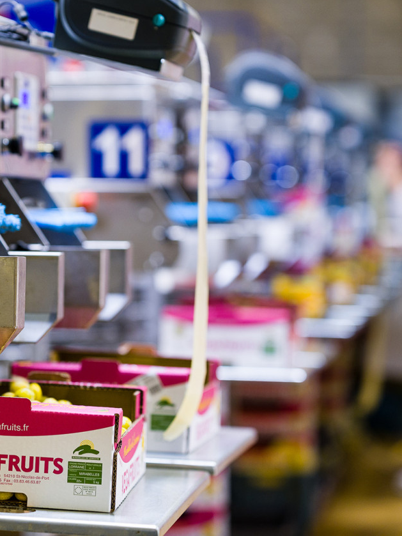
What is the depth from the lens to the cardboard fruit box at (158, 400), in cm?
361.6
